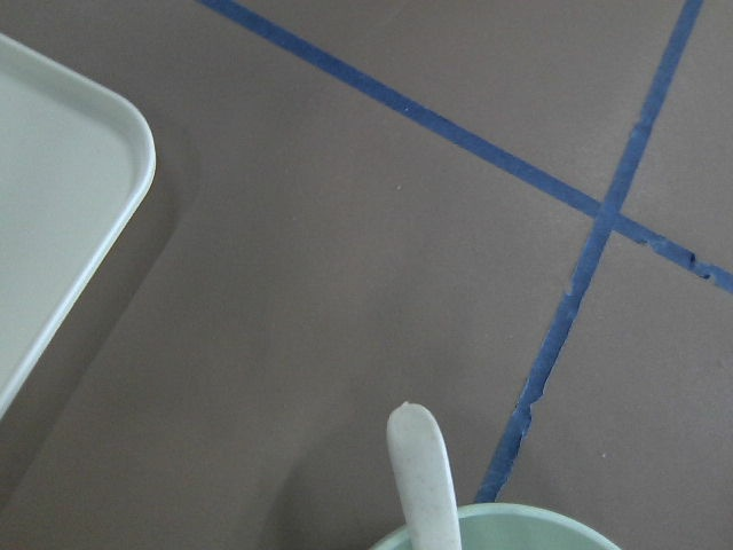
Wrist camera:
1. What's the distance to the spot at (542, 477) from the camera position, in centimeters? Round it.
24
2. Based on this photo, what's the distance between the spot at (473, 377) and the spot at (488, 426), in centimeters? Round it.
2
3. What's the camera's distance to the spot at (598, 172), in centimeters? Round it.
27
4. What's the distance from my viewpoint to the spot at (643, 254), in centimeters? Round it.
27
